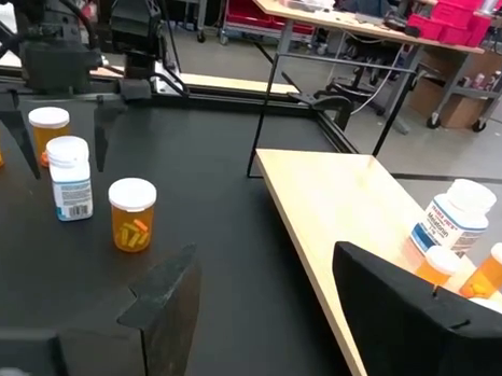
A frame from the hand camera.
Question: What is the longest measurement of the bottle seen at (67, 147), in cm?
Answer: 9.0 cm.

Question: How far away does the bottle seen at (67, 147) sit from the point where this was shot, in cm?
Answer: That's 34.8 cm.

